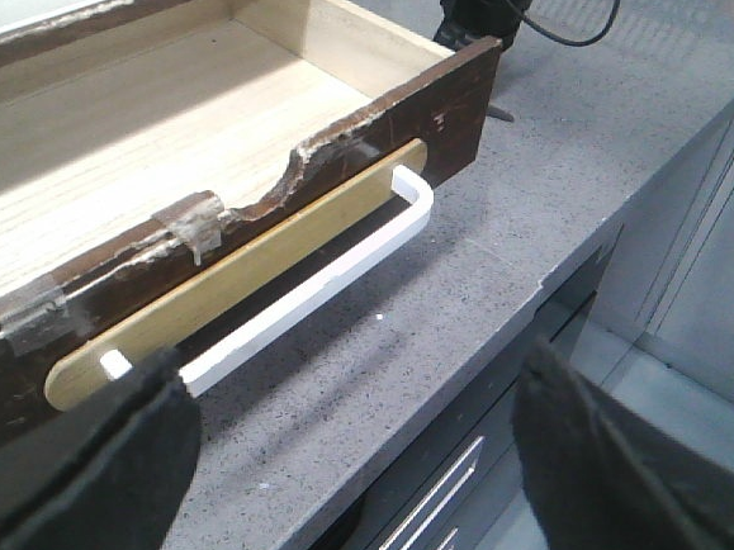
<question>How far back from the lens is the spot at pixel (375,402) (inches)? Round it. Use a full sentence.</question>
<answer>The spot at pixel (375,402) is at a depth of 15 inches.</answer>
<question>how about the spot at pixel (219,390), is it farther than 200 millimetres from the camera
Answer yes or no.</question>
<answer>yes</answer>
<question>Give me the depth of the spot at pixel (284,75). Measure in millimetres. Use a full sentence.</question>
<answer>The range from the camera to the spot at pixel (284,75) is 411 millimetres.</answer>
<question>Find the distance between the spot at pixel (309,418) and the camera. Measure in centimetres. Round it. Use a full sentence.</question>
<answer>From where the picture was taken, the spot at pixel (309,418) is about 38 centimetres away.</answer>
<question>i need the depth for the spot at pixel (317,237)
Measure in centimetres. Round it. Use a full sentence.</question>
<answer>The z-distance from the camera to the spot at pixel (317,237) is 28 centimetres.</answer>
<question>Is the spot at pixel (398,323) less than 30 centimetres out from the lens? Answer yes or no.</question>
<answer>no</answer>
